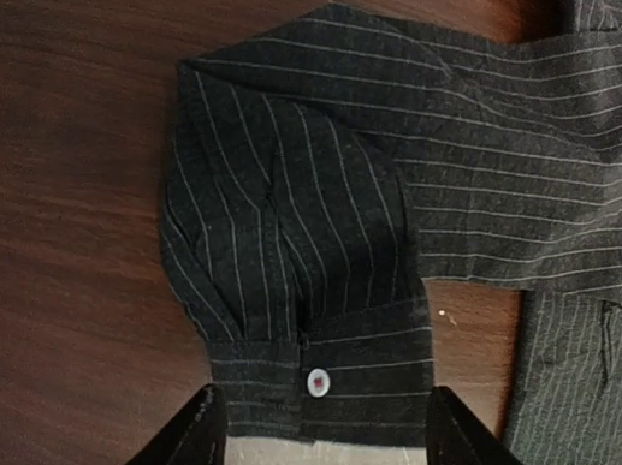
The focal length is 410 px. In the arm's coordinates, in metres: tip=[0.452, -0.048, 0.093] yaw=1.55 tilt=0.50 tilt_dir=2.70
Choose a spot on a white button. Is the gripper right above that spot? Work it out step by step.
White button: pixel (318, 383)
Where the gripper would land: (286, 325)
Offset right in the image ≈ 0.013 m
Offset up in the image ≈ -0.026 m
Image right, in the arm's axes = (cos(yaw), sin(yaw)) = (cos(1.55), sin(1.55)) = (0.021, 1.000)
Image up, in the arm's axes = (-sin(yaw), cos(yaw)) = (-1.000, 0.021)
Move = offset right × image right + offset up × image up = 0.013 × (0.021, 1.000) + (-0.026) × (-1.000, 0.021) = (0.026, 0.012) m
Goal = tip + move = (0.452, -0.048) + (0.026, 0.012) = (0.478, -0.036) m
Length of the move = √(0.026² + 0.012²) = 0.029 m
Lined up (within 0.02 m)? 0.029 ≥ 0.02, so no
